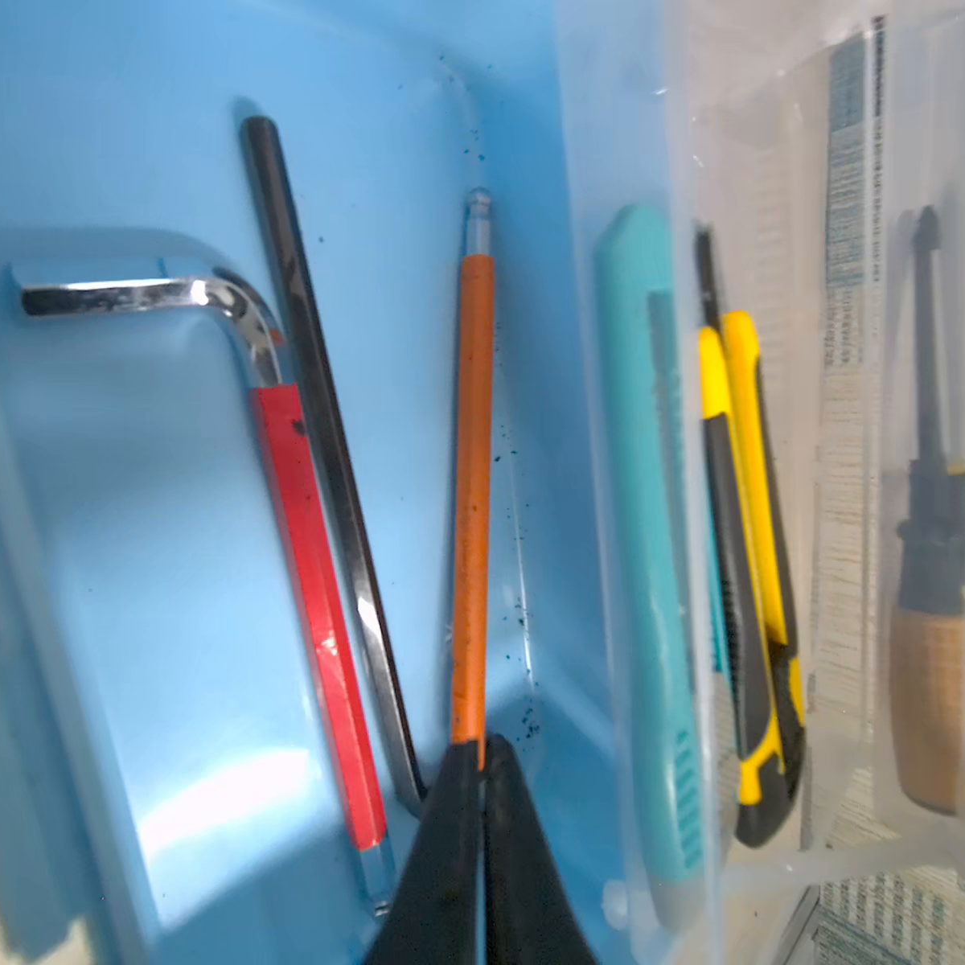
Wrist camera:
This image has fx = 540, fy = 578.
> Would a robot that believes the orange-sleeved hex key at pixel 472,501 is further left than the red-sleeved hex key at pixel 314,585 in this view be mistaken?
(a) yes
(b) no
a
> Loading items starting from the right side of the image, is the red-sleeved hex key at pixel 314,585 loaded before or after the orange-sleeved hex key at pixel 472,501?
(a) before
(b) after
b
